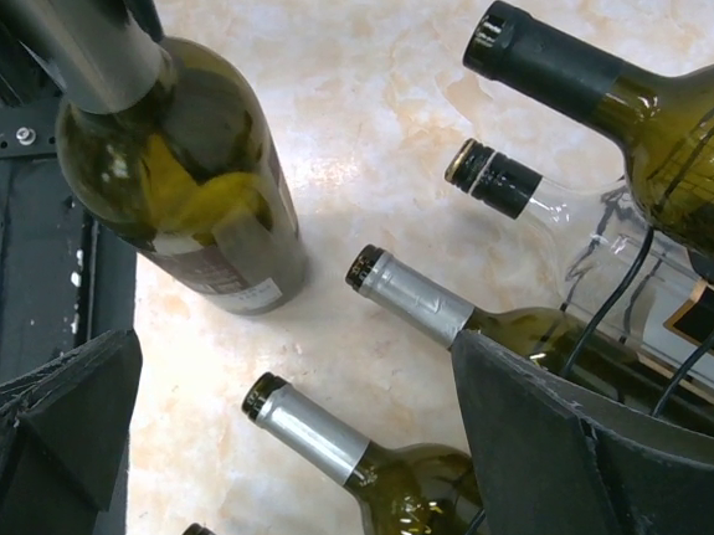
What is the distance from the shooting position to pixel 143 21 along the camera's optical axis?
0.384 feet

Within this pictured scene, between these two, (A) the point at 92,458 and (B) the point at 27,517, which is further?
(A) the point at 92,458

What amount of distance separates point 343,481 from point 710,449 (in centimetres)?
22.6

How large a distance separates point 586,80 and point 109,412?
0.209 metres

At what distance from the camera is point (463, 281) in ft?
1.189

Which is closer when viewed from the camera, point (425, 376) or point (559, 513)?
point (559, 513)

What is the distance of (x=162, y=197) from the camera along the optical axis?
0.171 m

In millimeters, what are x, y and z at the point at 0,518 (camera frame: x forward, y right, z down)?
(76, -54, 38)

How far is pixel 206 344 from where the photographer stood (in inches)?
14.03

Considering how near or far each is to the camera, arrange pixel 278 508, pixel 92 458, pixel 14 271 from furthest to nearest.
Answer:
pixel 14 271
pixel 278 508
pixel 92 458

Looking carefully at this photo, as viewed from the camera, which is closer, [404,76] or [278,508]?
[278,508]

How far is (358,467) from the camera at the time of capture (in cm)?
27.6

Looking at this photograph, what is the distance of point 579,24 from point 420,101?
130 mm

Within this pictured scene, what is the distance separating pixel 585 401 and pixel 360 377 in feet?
0.850

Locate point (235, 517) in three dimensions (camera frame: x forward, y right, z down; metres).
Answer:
(0.329, -0.077, 0.157)

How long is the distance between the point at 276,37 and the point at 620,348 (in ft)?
1.055

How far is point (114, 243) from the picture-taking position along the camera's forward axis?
1.244 ft

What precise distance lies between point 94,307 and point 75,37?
29.4cm

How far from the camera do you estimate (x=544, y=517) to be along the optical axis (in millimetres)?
95

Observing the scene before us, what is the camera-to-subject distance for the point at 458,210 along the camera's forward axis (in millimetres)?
374

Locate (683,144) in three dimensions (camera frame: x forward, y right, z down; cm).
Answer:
(21.0, 12.1, -4.6)

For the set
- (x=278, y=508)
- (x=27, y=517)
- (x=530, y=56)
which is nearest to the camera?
(x=27, y=517)

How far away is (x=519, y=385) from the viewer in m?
0.106
